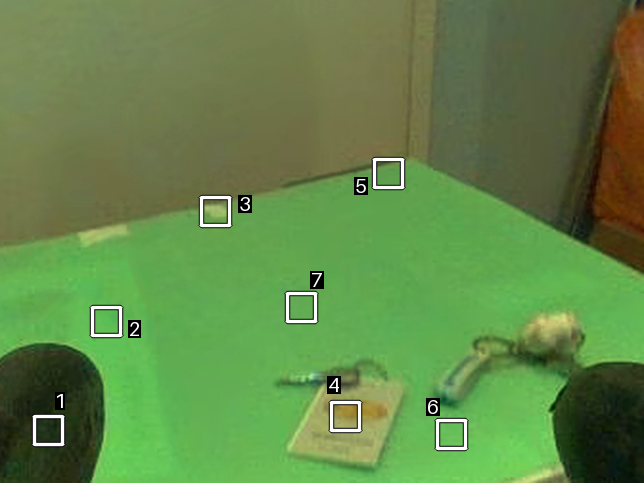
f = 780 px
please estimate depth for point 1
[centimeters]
I'd estimate 8.0cm.

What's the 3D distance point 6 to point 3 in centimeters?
Around 40.4cm, point to point.

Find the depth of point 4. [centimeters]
45.7cm, roughly.

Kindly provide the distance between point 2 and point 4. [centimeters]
About 22.1cm apart.

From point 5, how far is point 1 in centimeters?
Somewhere around 78.4cm.

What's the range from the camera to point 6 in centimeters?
Somewhere near 44.9cm.

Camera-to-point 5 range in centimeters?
Approximately 85.2cm.

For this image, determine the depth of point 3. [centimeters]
That's 77.9cm.

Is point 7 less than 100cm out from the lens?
Yes

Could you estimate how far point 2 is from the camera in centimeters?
57.9cm.

